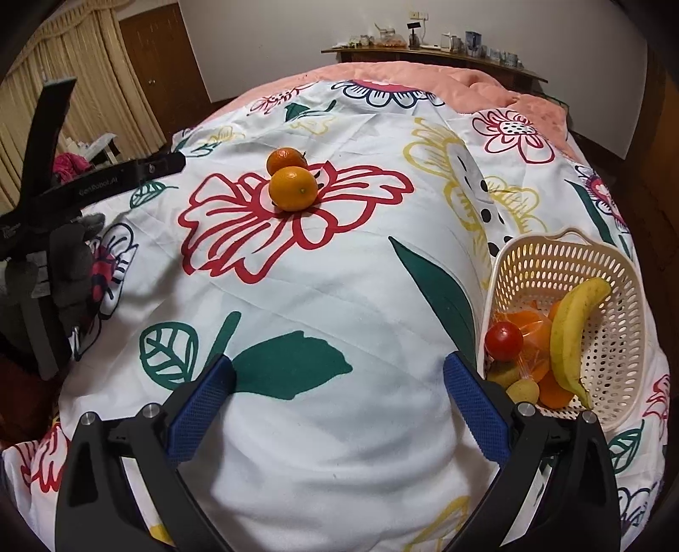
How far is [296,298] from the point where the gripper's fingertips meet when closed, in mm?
35

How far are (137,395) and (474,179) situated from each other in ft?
1.289

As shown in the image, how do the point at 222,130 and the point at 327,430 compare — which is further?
the point at 222,130

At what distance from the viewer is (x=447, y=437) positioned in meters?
0.091

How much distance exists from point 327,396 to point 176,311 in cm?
11.7

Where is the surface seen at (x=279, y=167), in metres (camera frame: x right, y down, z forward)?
(-0.053, -0.103, 0.217)

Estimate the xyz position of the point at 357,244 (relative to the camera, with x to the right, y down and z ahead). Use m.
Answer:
(0.012, -0.021, 0.151)

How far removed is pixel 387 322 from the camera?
11.5 cm

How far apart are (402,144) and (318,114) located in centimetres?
22.4

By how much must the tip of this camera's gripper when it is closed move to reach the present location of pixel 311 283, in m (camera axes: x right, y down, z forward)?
(-0.015, -0.035, 0.009)

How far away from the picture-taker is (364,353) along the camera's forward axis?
10.4 cm

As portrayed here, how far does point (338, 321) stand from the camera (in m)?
0.117

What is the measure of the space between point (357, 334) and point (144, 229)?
8.93 inches

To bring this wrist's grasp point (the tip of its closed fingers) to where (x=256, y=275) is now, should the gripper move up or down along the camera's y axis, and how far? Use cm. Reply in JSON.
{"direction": "up", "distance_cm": 3.9}

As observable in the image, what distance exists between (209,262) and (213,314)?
49 mm

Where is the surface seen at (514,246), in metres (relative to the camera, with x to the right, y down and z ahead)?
(0.159, -0.031, 0.194)

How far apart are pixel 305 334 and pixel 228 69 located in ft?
12.963

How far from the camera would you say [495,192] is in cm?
30.4

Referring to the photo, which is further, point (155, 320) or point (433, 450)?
point (155, 320)

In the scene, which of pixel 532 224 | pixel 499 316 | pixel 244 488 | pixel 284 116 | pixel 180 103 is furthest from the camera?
pixel 180 103

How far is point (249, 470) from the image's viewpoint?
0.075 metres

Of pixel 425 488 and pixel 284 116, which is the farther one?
pixel 284 116

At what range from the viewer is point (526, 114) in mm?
551

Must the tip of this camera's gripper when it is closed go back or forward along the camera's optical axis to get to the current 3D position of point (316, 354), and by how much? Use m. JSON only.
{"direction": "back", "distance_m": 0.023}

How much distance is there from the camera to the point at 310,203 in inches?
7.82

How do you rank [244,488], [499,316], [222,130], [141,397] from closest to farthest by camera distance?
[244,488] → [141,397] → [499,316] → [222,130]

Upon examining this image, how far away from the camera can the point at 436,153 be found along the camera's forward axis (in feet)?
0.726
